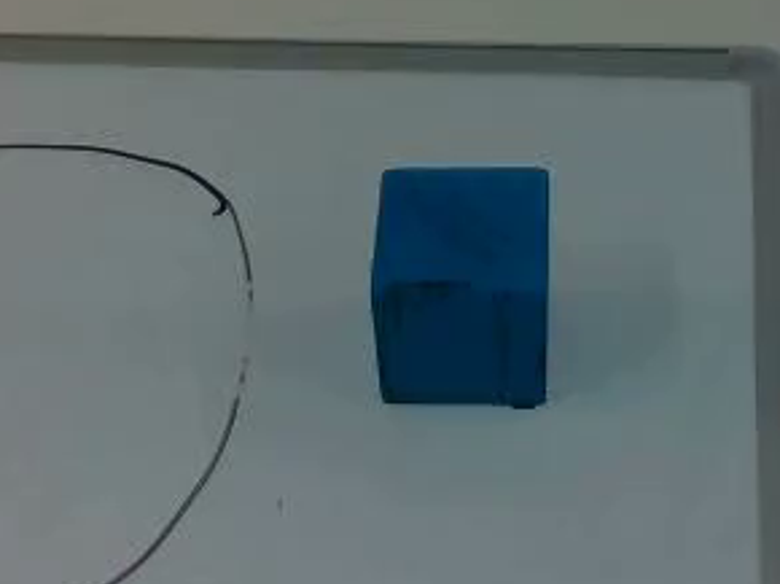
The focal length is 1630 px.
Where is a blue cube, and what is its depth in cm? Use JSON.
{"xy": [461, 289], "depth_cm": 44.7}
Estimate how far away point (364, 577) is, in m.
0.447
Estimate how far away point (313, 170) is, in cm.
55.7
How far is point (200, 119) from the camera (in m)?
0.576
